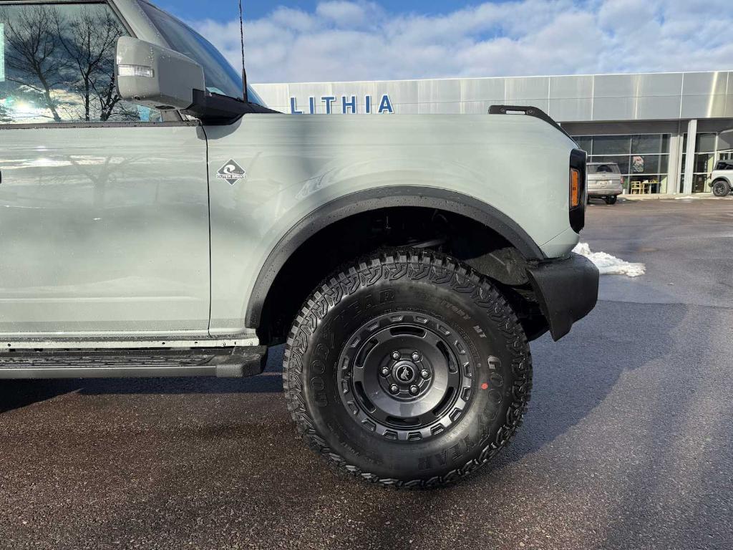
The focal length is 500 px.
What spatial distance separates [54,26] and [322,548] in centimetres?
263

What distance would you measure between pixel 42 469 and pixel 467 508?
202 cm

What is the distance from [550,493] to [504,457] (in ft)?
1.05

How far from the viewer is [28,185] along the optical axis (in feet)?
7.09

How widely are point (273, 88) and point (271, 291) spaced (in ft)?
86.0

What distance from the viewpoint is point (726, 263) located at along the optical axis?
7836mm

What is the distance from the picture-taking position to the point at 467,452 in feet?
7.07

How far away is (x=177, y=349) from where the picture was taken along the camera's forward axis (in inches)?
92.5

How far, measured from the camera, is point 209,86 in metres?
2.54

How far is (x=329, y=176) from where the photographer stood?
2193 millimetres

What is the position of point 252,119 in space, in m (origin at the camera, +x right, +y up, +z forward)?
(-0.51, 0.69, 2.22)

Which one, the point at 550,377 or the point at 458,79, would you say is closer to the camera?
the point at 550,377

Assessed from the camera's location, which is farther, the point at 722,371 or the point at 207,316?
the point at 722,371

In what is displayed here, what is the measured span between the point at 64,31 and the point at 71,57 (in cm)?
13

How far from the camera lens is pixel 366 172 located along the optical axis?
7.20ft

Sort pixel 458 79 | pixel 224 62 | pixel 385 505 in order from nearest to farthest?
1. pixel 385 505
2. pixel 224 62
3. pixel 458 79

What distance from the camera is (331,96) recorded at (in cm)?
2605

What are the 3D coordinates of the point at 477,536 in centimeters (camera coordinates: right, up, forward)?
(43, -101, 192)

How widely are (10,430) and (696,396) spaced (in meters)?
4.14

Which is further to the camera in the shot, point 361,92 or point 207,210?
point 361,92

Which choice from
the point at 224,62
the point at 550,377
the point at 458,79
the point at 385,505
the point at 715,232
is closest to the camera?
the point at 385,505

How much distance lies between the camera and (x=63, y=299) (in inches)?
88.8

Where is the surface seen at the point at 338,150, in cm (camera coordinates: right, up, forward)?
(-13, 55, 221)
